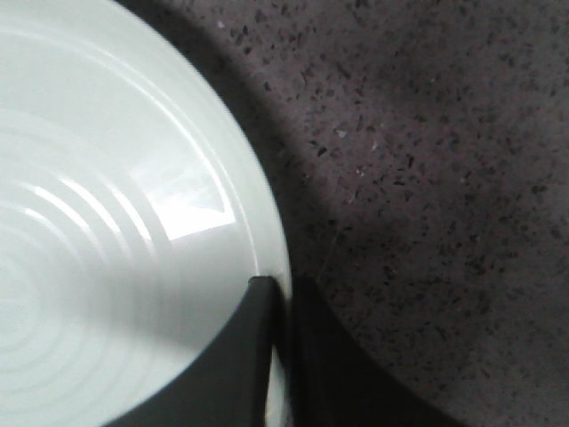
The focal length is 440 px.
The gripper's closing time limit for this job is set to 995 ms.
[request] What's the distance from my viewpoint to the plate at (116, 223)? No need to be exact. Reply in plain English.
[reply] I'd say 135 mm.
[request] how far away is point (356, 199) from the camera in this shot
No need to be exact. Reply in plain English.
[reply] Depth: 137 mm.
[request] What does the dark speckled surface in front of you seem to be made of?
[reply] It looks like speckled stone, such as granite, or a material made to look like it.
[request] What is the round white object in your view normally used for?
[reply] Serving or holding food
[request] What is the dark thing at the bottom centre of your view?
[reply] It looks like the tips of your own gripper's fingers.
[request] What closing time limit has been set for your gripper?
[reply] Your gripper's closing time limit is set to 995 ms.
